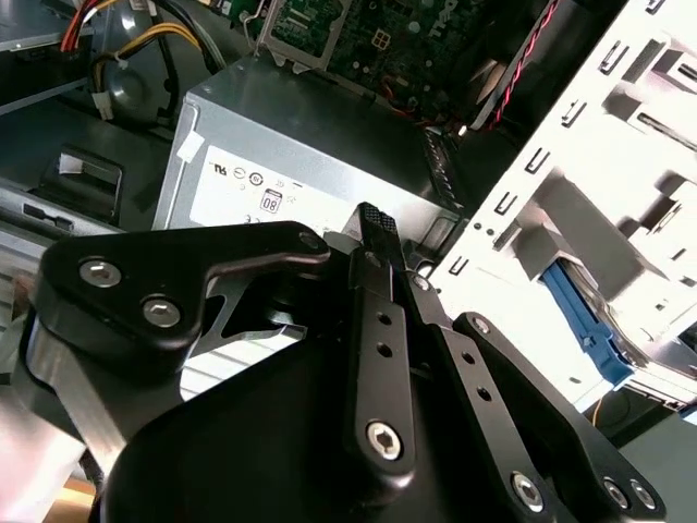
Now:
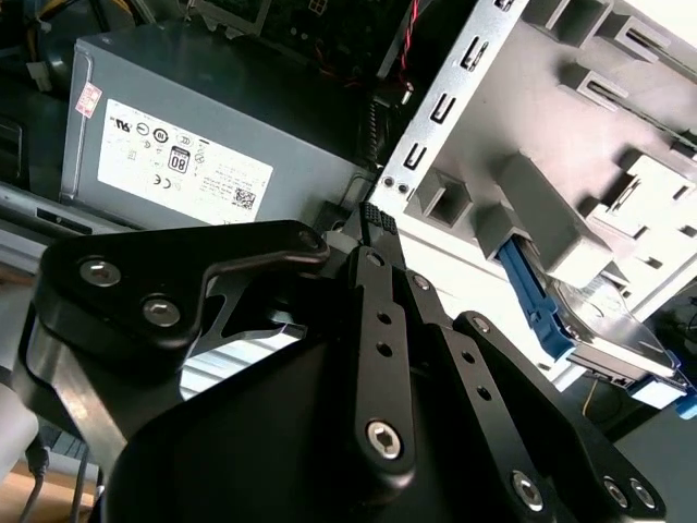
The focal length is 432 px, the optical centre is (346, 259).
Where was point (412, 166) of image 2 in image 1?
[501, 212]
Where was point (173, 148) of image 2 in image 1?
[267, 191]
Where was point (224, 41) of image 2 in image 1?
[291, 76]
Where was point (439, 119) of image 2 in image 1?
[532, 170]
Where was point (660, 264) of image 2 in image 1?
[693, 282]
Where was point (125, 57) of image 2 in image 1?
[229, 107]
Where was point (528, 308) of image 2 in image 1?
[581, 333]
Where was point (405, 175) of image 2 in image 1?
[494, 220]
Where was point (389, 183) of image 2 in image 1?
[478, 227]
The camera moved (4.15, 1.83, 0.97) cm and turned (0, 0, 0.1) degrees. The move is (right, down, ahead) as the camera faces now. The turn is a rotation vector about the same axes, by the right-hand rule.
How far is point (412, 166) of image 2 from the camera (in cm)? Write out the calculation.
In image 1: (501, 212)
Lens distortion: small
Corrected for the turn = (501, 212) rotated by (0, 0, -0.1) degrees = (501, 212)
Disparity in x = 501 - 412 = 89 px
Pixels from centre = 501 - 346 = 155 px
Depth = (focal length × move right - pixels from centre × move ahead) / disparity = (432 × 4.15 - 155 × 0.97) / 89 = (1792.8 - 150.35) / 89 = 1642.45 / 89 = 18.5 cm
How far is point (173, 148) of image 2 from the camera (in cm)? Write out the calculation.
In image 1: (267, 191)
Lens distortion: small
Corrected for the turn = (267, 191) rotated by (0, 0, -0.1) degrees = (267, 191)
Disparity in x = 267 - 173 = 94 px
Pixels from centre = 267 - 346 = -79 px
Depth = (focal length × move right - pixels from centre × move ahead) / disparity = (432 × 4.15 - (-79) × 0.97) / 94 = (1792.8 - (-76.63)) / 94 = 1869.43 / 94 = 19.9 cm
